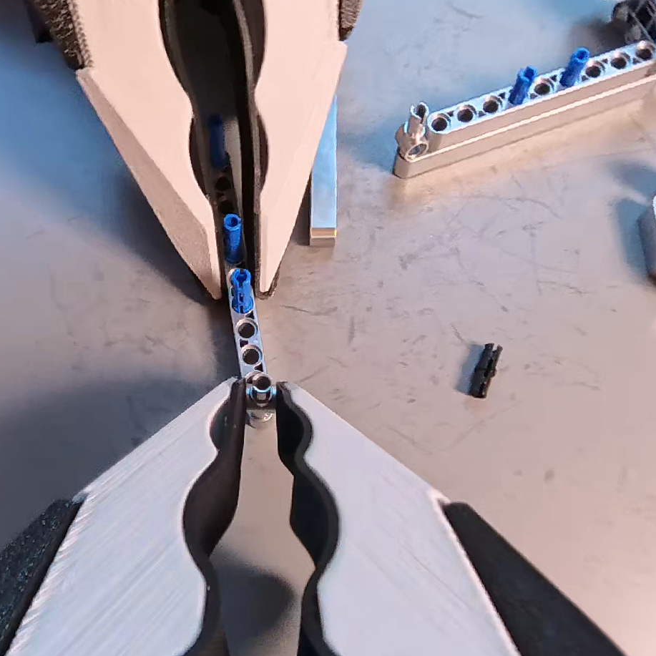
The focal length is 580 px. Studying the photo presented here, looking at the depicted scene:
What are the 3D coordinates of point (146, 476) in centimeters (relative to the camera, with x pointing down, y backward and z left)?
(2.7, -9.5, 3.3)

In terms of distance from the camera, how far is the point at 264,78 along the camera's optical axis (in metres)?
0.154

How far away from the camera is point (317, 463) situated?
10.3 cm

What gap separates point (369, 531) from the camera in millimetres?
87

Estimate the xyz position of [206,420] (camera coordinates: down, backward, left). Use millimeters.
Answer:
(20, -113, 26)

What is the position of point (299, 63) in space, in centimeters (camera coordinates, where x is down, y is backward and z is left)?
(-6.0, -15.6, 0.9)

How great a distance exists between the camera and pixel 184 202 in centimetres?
15.6

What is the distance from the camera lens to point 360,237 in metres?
0.191

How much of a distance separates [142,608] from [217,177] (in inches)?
5.80

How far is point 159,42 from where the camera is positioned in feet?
0.477

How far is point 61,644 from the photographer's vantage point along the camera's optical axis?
62 millimetres

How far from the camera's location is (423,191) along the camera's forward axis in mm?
198

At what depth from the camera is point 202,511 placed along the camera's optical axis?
0.093m
